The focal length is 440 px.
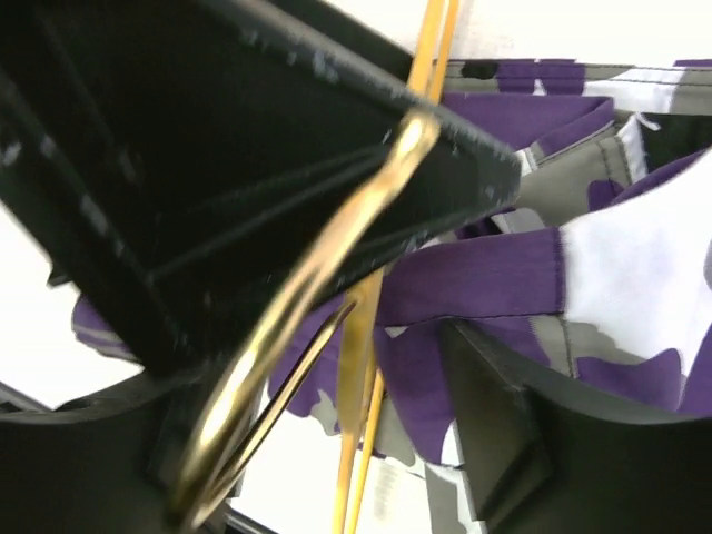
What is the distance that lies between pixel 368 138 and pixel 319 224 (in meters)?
0.019

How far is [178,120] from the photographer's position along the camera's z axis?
0.068m

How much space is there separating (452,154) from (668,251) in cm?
8.0

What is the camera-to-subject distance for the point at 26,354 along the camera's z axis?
0.403 meters

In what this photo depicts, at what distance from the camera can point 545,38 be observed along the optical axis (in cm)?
22.2

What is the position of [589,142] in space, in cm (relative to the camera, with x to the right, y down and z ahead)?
(11.0, -5.7, 20.3)

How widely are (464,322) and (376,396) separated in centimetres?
12.7

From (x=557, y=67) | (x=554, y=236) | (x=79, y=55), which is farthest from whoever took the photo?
(x=557, y=67)

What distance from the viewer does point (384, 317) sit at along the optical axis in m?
0.157

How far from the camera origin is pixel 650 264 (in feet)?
0.405

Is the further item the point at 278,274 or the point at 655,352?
the point at 655,352

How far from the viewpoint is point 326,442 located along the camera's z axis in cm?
30.0

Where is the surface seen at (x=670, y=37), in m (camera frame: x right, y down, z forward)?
(0.149, -0.108, 0.205)

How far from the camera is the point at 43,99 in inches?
2.21

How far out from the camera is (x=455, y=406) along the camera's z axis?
0.133 metres

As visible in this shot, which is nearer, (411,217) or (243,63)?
(243,63)

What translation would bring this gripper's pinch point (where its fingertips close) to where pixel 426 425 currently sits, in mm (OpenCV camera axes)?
(32, 45, 26)

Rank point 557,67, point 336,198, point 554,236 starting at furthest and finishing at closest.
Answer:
point 557,67
point 554,236
point 336,198

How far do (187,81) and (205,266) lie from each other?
0.032 meters

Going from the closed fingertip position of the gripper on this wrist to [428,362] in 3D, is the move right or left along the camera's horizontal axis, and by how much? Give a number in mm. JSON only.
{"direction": "right", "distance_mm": 31}

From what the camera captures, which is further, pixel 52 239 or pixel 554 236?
pixel 554 236

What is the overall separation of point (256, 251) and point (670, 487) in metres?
0.070

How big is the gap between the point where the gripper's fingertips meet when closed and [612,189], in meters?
0.140

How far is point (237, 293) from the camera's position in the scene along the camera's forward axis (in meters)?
0.087

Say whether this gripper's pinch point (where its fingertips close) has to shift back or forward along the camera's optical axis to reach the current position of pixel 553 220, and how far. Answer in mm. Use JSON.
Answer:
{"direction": "forward", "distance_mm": 48}

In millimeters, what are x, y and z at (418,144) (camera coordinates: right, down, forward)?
(12, -22, 81)

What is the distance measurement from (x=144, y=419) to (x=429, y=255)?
9.9 cm
